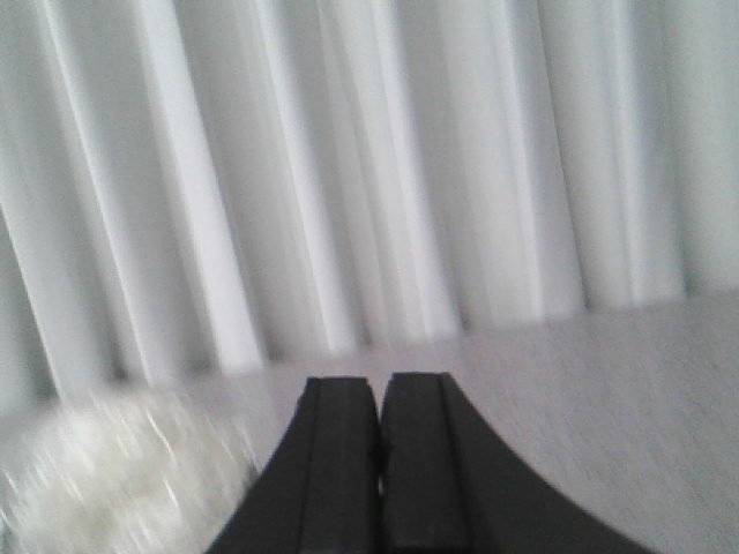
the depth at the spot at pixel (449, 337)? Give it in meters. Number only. 0.708
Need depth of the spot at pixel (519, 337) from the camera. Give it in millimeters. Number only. 666
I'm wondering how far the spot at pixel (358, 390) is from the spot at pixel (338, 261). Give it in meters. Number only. 0.637
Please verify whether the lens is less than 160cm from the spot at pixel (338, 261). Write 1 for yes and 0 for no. 1
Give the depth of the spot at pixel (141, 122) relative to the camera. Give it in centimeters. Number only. 73.2
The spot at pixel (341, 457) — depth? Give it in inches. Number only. 3.3
